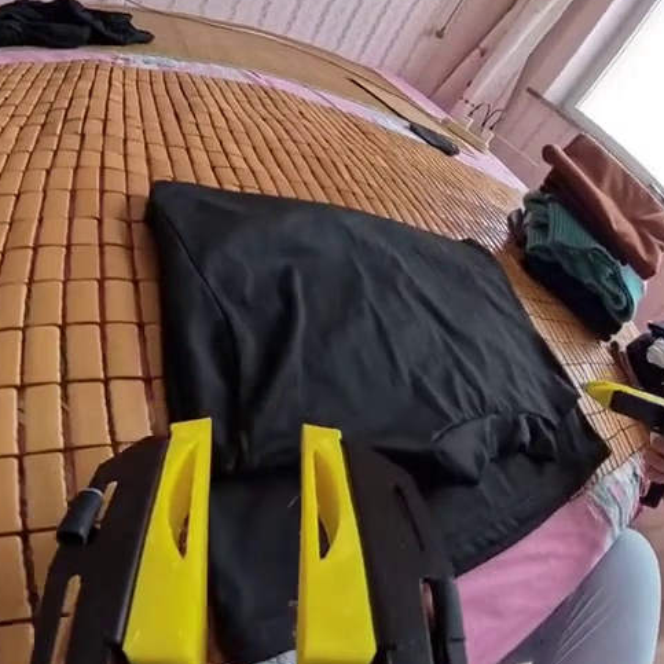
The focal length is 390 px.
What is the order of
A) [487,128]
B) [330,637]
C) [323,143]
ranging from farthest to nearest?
1. [487,128]
2. [323,143]
3. [330,637]

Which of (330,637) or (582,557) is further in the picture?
(582,557)

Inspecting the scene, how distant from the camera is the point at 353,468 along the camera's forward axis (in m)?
0.098

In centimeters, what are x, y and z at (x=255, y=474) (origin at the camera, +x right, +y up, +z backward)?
(-4.0, -7.5, -19.1)

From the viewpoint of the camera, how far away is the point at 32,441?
0.153 meters

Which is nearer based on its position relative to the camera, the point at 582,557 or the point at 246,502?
the point at 246,502

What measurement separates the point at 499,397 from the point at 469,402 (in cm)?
4.9

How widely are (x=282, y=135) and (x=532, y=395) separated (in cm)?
50.4

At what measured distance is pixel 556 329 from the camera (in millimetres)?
609

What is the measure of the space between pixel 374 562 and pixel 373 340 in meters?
0.237

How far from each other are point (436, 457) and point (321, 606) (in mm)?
216

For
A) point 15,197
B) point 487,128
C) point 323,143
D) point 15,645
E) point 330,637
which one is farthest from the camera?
point 487,128

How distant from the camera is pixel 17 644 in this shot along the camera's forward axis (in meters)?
0.090

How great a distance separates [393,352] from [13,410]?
0.265 metres

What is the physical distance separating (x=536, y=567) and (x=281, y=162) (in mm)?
543

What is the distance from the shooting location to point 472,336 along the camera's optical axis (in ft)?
1.279

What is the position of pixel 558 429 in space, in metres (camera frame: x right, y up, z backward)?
(0.252, -0.092, -0.382)

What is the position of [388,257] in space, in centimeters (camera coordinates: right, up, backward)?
(5.6, 7.3, -38.3)

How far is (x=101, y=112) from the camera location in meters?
0.405

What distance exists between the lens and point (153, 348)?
0.226 m

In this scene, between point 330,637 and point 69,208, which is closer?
point 330,637

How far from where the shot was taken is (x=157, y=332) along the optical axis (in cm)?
23.6

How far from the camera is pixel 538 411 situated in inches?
14.68
